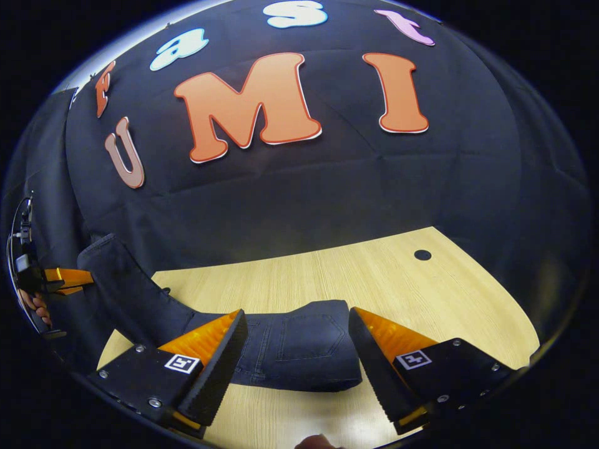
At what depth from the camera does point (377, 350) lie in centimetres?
8.5

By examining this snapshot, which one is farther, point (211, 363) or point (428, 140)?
point (428, 140)

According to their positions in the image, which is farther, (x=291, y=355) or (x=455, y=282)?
(x=455, y=282)

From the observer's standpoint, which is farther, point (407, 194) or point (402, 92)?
point (407, 194)

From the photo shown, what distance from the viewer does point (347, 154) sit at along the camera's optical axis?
1.547 ft

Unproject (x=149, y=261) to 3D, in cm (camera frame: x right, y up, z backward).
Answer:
(-66.4, -18.3, -69.1)

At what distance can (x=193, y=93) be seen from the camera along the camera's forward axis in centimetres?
36.4

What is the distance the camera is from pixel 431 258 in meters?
0.462

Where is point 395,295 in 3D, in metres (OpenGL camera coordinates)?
(0.217, -0.179, -0.388)

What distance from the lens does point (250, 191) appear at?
0.529 meters

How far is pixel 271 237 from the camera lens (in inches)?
23.93

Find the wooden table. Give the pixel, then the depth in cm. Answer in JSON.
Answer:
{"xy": [366, 280], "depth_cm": 45.6}

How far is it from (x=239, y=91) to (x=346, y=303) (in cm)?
62.7

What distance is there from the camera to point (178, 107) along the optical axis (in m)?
0.383

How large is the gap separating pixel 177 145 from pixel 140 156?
0.524 feet

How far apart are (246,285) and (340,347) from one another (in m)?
0.345

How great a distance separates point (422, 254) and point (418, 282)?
12.0 centimetres

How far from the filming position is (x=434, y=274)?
40.6 centimetres
